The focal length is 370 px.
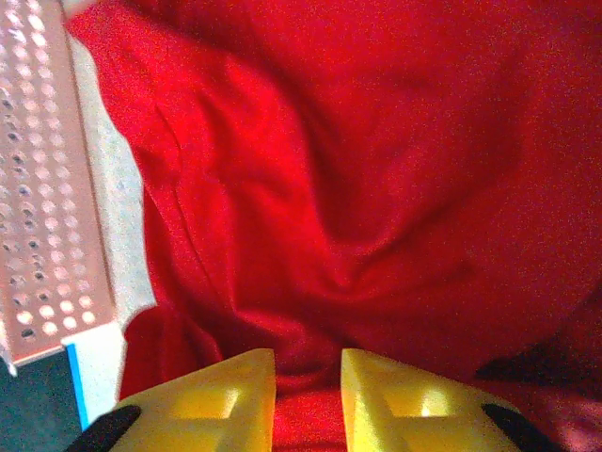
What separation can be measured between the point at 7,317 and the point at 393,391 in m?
0.340

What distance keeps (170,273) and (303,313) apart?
8.4 cm

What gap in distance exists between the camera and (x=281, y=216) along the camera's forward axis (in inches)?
5.12

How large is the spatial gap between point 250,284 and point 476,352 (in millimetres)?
74

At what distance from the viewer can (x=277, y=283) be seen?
0.129m

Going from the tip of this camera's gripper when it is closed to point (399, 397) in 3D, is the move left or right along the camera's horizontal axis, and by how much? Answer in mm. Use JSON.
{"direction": "right", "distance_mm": 17}

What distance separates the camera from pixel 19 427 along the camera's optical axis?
55.8cm

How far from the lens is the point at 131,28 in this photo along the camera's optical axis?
129 mm

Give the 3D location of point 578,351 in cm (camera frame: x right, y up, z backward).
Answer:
(6.6, -2.9, -8.7)

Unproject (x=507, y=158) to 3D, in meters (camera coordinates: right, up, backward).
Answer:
(0.050, 0.017, -0.090)

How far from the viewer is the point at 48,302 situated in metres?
0.313

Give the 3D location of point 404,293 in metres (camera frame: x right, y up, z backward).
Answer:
(0.030, -0.018, -0.107)

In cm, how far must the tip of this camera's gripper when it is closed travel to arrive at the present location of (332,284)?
3.1

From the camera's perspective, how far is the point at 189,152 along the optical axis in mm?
150

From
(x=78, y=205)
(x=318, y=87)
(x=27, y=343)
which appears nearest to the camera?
(x=318, y=87)

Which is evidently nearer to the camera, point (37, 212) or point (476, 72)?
point (476, 72)

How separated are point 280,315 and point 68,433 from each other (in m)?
0.681

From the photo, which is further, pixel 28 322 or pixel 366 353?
pixel 28 322

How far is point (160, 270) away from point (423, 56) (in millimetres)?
147

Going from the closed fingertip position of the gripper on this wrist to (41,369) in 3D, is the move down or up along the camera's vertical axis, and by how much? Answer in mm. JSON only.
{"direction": "down", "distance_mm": 187}

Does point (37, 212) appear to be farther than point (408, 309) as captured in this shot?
Yes

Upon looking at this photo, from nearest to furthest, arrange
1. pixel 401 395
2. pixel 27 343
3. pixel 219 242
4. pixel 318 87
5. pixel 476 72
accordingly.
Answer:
pixel 401 395, pixel 476 72, pixel 318 87, pixel 219 242, pixel 27 343

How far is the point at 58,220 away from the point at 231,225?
267 millimetres

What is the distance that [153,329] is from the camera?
173 mm

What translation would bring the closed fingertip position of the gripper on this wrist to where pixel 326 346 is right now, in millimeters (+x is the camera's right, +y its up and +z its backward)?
(6, -2, -24)

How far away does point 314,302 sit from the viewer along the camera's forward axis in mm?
122

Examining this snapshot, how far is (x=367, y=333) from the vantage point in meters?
0.112
